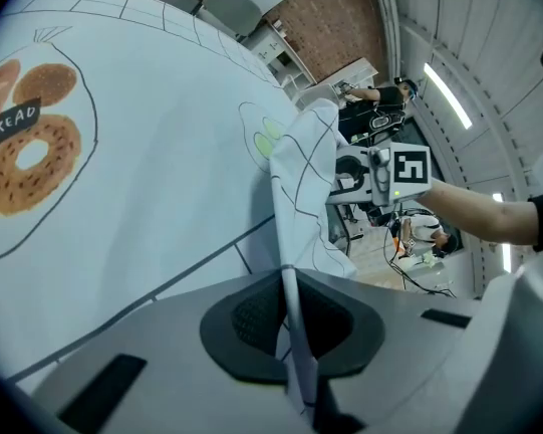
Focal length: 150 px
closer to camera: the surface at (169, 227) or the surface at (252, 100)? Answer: The surface at (169, 227).
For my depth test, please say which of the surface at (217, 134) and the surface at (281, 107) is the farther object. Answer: The surface at (281, 107).
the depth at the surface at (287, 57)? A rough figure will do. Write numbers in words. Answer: One hundred seventy centimetres.
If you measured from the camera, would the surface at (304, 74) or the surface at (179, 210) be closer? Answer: The surface at (179, 210).
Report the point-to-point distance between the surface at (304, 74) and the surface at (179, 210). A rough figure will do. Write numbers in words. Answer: Two hundred eighty-two centimetres.
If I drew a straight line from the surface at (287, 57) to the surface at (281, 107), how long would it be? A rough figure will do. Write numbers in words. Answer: Two hundred seventy-eight centimetres.
